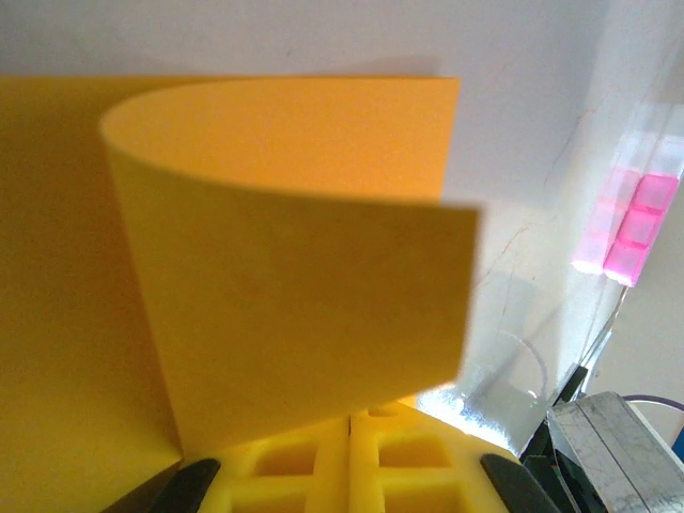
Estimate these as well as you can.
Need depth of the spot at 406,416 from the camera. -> Around 3 inches.
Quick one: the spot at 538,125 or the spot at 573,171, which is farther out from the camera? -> The farther one is the spot at 573,171.
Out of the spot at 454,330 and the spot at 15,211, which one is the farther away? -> Probably the spot at 454,330.
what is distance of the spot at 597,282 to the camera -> Looks like 14 inches.
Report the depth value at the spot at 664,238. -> Maybe 22 inches.
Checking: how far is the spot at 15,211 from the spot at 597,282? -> Roughly 15 inches in a straight line.
